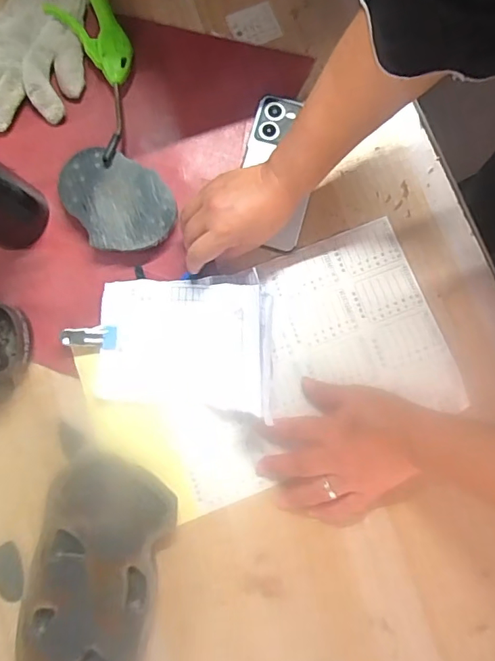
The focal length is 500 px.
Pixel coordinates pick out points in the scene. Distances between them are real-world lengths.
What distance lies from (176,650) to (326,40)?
625mm

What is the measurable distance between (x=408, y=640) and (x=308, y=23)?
62.7 centimetres

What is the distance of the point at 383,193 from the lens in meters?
0.524

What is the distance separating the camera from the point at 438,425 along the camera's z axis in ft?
1.434

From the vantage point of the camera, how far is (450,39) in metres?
0.325

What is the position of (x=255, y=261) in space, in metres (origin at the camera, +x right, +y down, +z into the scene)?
(0.009, -0.076, 0.527)

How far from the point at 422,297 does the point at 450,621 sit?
0.943 ft

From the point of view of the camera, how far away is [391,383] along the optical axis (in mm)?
519

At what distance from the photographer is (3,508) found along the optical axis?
529mm

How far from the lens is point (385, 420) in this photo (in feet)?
1.501

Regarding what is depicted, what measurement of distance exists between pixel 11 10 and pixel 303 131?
1.327 ft

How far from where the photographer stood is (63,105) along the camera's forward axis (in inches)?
20.76

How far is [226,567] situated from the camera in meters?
0.525

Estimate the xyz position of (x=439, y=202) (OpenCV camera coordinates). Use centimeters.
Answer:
(20.4, -13.8, 52.0)

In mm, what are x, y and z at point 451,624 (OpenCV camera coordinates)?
(182, 251, 523)

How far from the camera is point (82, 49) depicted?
52.3cm

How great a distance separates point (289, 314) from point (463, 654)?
0.329 m

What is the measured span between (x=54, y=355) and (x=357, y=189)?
36.1 centimetres
